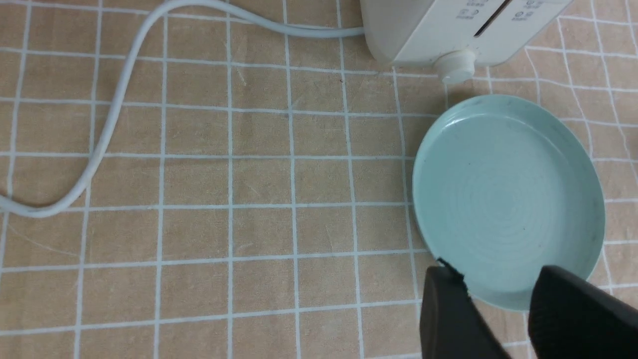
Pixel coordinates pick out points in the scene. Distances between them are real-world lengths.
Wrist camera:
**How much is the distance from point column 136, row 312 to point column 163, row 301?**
Close to 1.7cm.

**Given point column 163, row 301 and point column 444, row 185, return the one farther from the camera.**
Probably point column 444, row 185.

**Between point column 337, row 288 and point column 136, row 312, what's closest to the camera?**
Should be point column 136, row 312.

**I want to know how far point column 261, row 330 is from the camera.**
That's 31.5cm.

